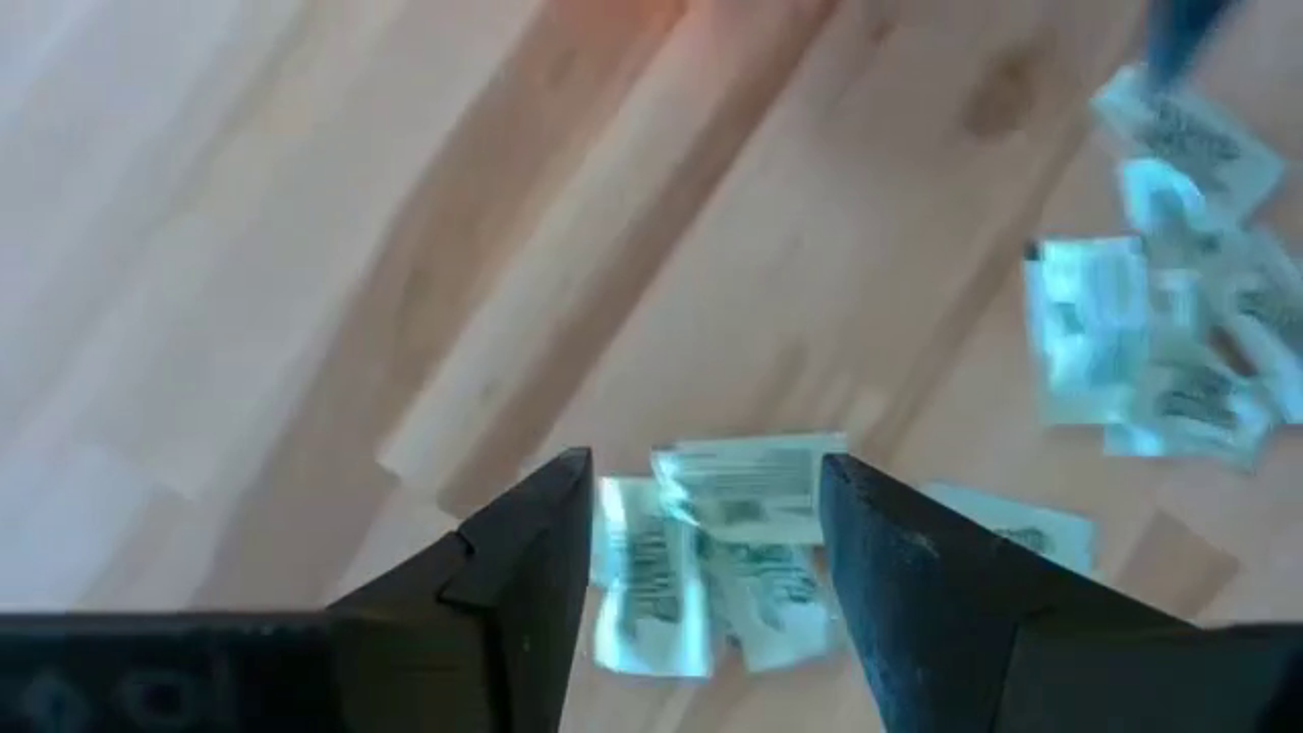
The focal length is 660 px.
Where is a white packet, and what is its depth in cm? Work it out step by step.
Position in the image: (740, 481)
Edges: (749, 438), (749, 542)
Size in pixels = 542 − 438 = 104 px
Actual size ≈ 3.3 cm
Distance from the camera = focal length × actual size / size in pixels = 660 × 3.3 / 104 = 20.9 cm
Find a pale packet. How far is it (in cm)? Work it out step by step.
Position in the image: (1084, 273)
Edges: (1084, 241), (1093, 422)
Size in pixels = √((1093 − 1084)² + (422 − 241)²) = 181 px
Actual size ≈ 6.2 cm
Distance from the camera = focal length × actual size / size in pixels = 660 × 6.2 / 181 = 22.6 cm
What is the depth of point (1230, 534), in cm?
21.7
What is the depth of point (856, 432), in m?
0.220
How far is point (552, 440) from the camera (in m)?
0.221
